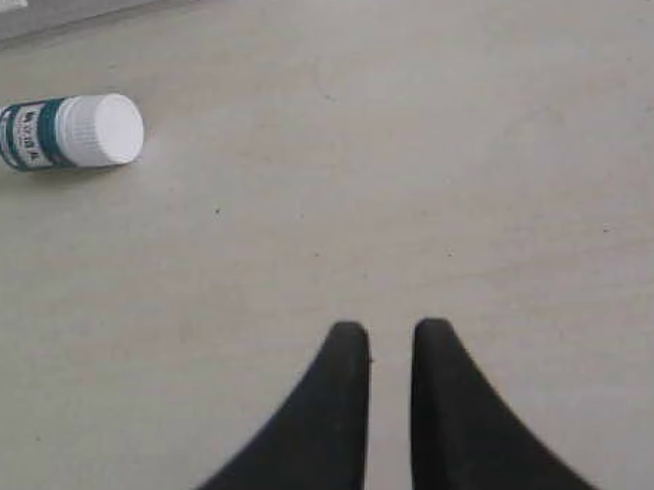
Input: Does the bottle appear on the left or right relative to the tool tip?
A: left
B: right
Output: A: left
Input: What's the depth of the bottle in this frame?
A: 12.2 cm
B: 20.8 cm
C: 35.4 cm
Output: C: 35.4 cm
